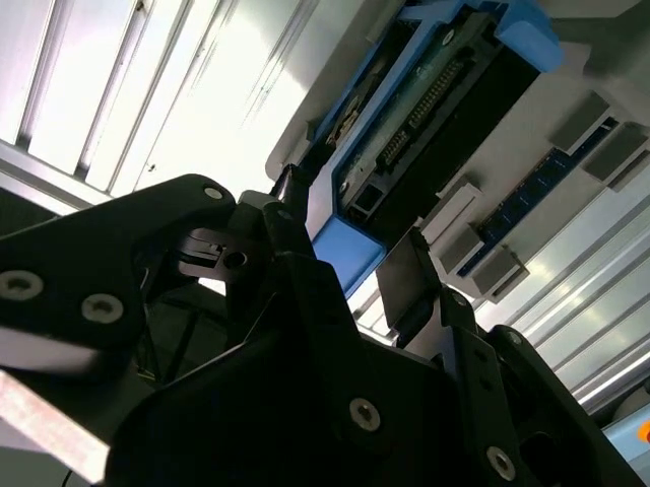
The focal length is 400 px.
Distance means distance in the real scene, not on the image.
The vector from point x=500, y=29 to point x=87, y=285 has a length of 10.6 cm.
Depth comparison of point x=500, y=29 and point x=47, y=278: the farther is point x=500, y=29.
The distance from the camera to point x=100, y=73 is 25.2 cm.
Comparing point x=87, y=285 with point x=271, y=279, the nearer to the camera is point x=87, y=285.
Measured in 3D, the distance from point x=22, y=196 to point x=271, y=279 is 29.0 cm.
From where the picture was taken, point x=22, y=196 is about 29.1 cm away.
